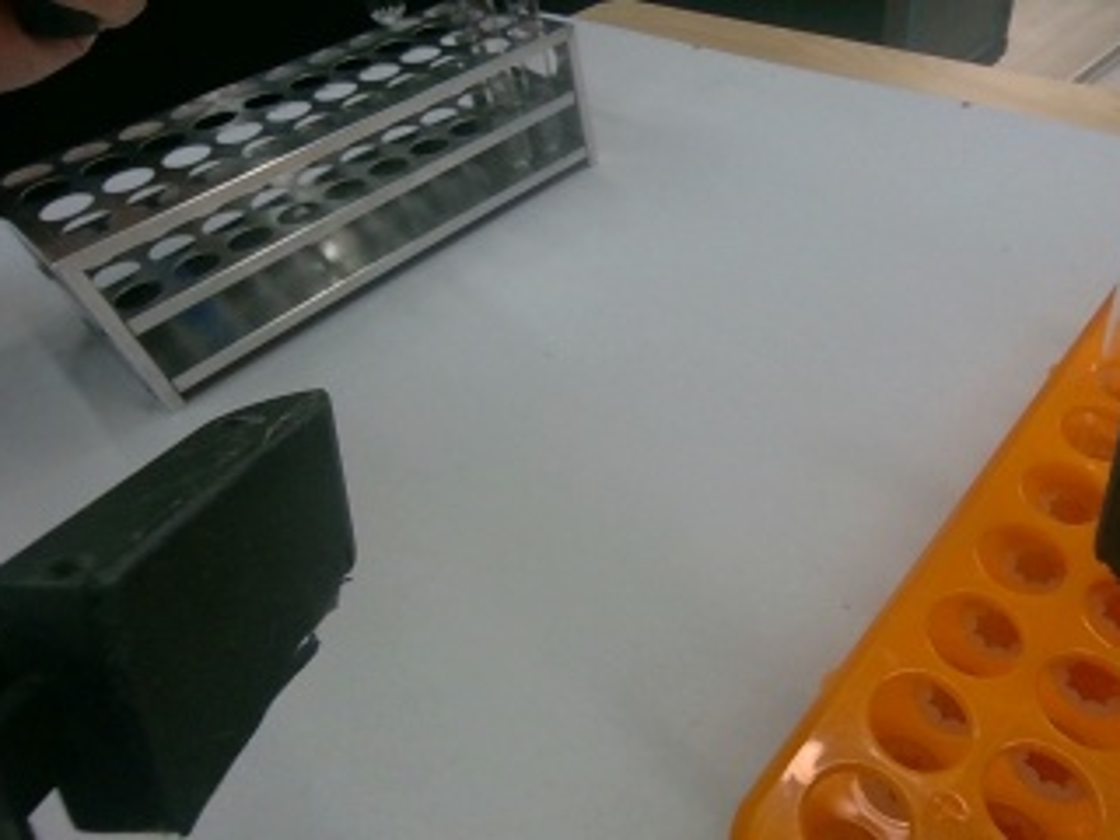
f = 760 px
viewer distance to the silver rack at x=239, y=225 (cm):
32.0
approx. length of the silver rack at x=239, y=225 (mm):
238
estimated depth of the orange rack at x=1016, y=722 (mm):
139
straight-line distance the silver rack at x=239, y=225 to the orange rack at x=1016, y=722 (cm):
33.5
